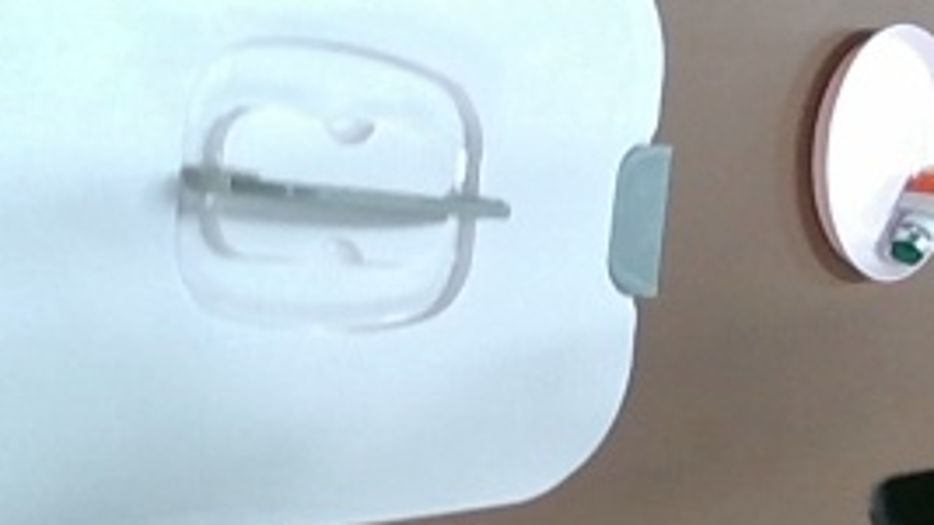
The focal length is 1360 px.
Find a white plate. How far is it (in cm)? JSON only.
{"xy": [890, 117], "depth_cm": 95.4}
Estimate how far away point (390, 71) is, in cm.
47.0
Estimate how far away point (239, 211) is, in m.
0.432
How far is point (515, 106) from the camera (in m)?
0.513
